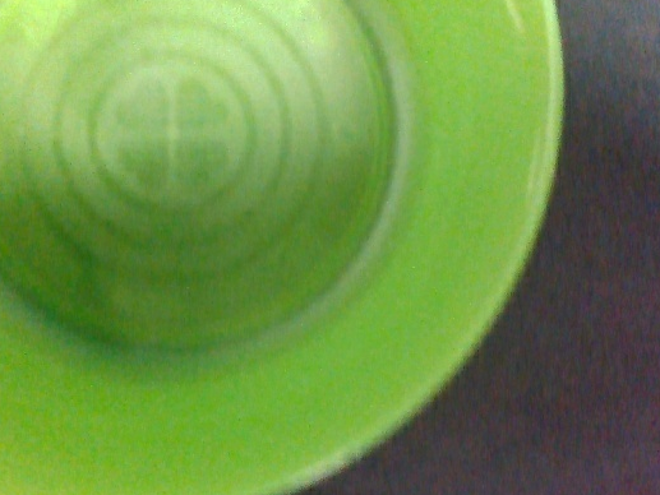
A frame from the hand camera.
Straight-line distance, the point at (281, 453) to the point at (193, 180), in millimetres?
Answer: 60
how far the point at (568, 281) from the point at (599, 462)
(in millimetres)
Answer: 35
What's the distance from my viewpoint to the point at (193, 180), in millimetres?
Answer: 149
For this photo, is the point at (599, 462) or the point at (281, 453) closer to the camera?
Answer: point at (281, 453)
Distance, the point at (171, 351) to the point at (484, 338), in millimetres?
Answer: 60
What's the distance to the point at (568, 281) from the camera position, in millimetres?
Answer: 151
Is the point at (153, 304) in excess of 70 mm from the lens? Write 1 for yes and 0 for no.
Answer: 1
